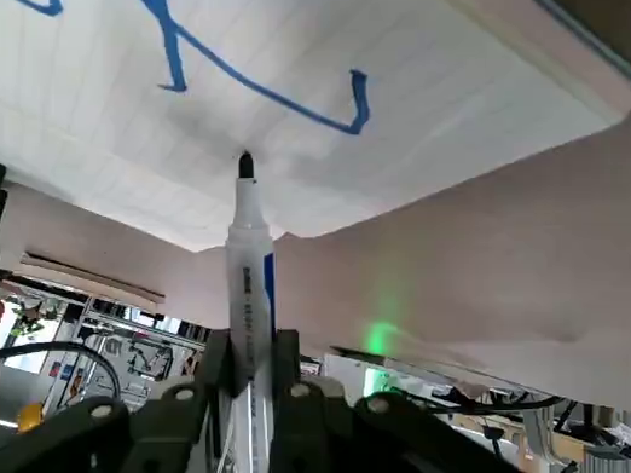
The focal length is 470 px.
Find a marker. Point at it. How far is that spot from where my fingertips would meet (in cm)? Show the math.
Where the fingertips would meet: at (257, 348), depth ~ 15.6 cm
Marker: at (250, 243), depth ~ 13.3 cm
Ahead = object depth - fingertip depth = 13.3 - 15.6 = -2.3 cm
Right of the fingertips ~ -0.1 cm
Down from the fingertips ~ -3.8 cm
Total distance = sqrt(ahead**2 + right**2 + down**2) = sqrt((-2.3)**2 + (-0.1)**2 + (-3.8)**2) = 4.4 cm
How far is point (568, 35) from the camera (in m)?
0.080
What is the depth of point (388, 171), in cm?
13.6
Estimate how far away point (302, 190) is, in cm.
16.4
